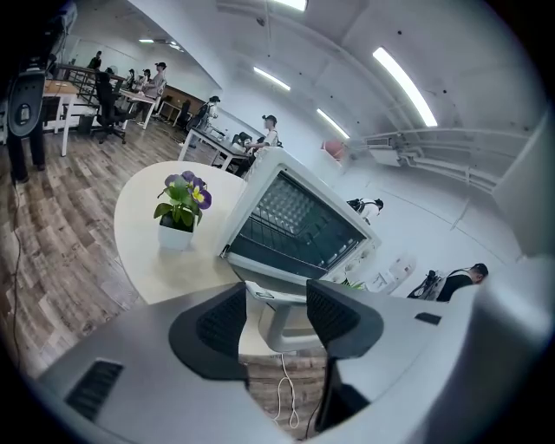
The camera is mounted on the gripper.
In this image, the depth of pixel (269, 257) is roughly 322mm.
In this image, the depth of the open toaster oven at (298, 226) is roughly 580mm.
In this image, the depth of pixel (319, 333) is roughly 72mm.
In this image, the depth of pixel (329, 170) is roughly 234mm.
